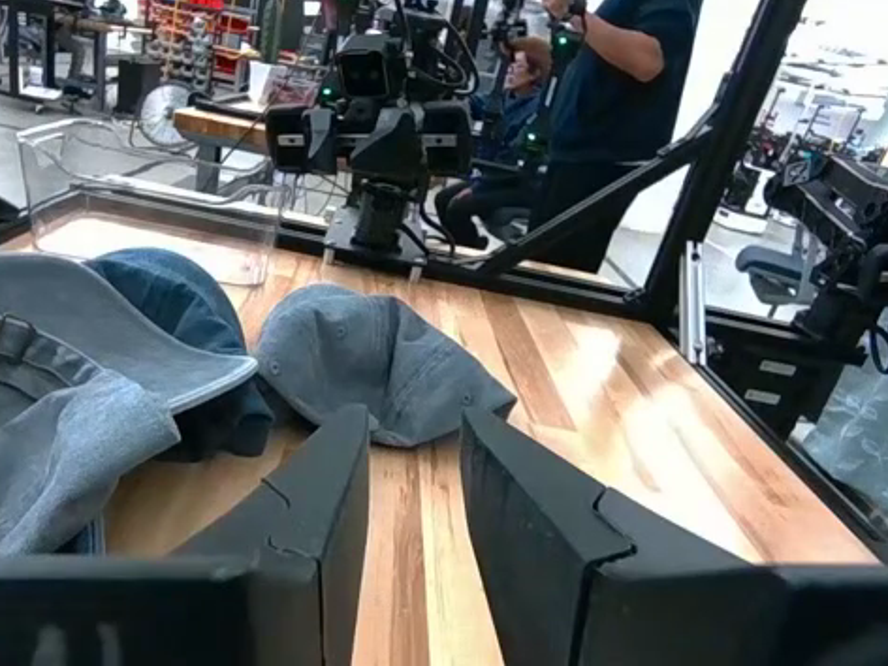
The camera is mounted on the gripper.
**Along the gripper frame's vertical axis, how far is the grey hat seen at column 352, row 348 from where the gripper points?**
99 mm down

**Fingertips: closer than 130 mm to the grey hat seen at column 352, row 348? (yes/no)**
no

